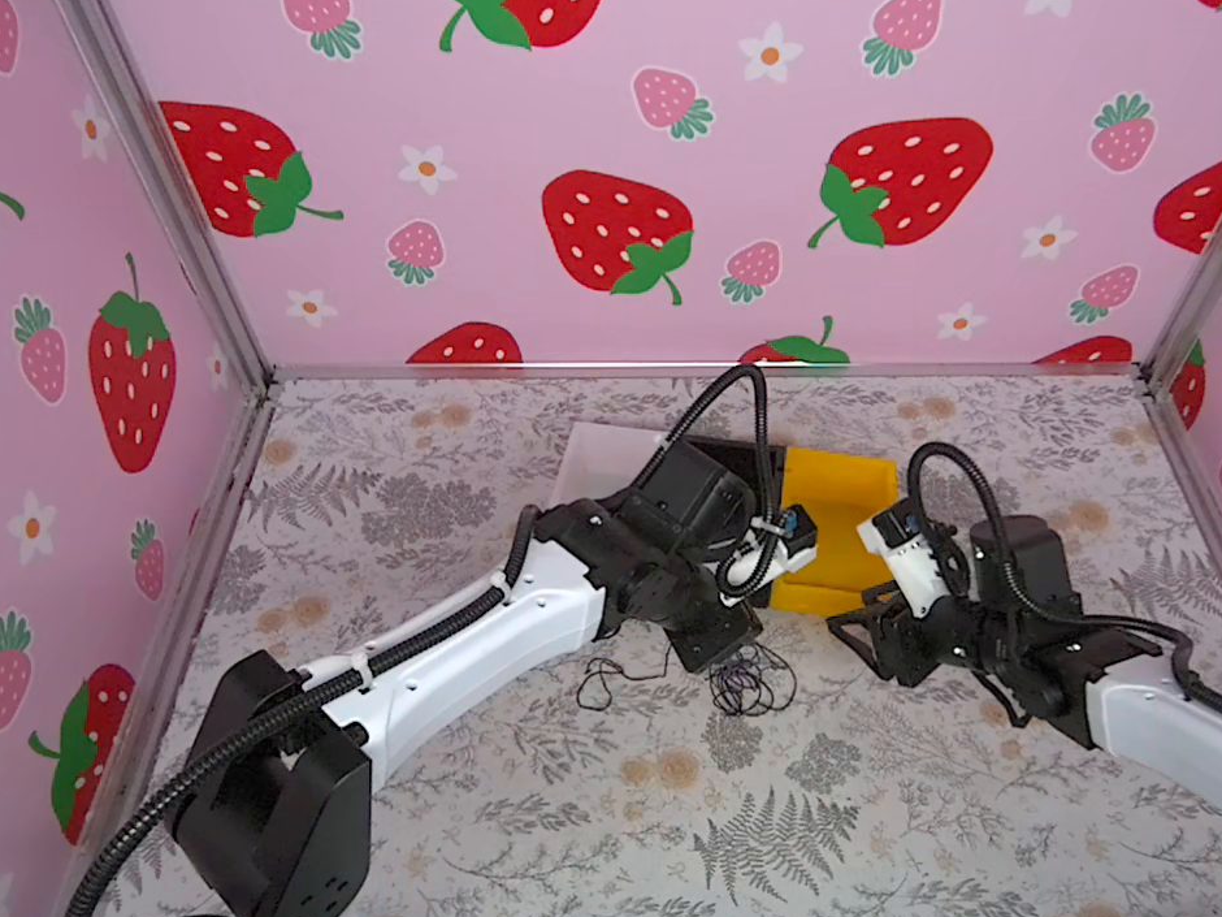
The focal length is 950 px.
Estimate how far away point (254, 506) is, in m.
1.103
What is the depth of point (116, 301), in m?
0.967
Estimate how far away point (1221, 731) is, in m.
0.544
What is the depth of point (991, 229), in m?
1.113
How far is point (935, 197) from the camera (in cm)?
108.9
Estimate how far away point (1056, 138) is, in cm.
103.4
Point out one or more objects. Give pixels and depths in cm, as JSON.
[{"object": "thin cable in white bin", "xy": [593, 692], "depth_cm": 95.3}, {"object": "white plastic bin", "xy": [603, 454], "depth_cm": 108.4}]
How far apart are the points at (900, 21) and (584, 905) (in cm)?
87.9
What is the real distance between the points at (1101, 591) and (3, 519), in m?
1.064
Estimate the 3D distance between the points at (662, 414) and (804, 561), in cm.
47.0
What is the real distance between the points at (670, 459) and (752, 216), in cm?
53.2
